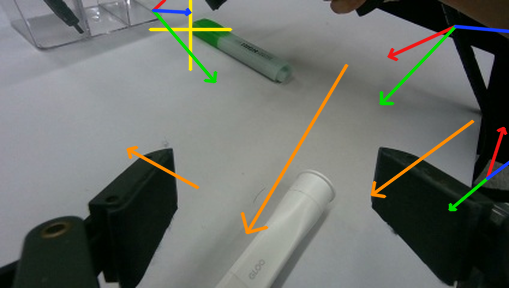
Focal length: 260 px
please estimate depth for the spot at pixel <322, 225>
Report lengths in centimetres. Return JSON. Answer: {"estimate_cm": 16.7}
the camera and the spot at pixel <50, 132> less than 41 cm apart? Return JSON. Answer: {"estimate": true}
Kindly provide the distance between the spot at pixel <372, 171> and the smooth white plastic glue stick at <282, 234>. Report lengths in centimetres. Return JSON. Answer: {"estimate_cm": 10.9}
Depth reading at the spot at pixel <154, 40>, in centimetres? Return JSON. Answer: {"estimate_cm": 26.7}
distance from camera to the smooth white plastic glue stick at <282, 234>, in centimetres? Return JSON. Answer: {"estimate_cm": 13.4}
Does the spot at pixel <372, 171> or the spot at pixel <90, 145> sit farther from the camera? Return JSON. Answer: {"estimate": "spot at pixel <372, 171>"}
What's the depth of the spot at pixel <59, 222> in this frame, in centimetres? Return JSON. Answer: {"estimate_cm": 6.1}
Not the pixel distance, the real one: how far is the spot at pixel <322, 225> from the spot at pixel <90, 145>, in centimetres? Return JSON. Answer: {"estimate_cm": 16.0}
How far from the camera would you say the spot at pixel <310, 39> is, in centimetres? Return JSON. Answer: {"estimate_cm": 33.7}
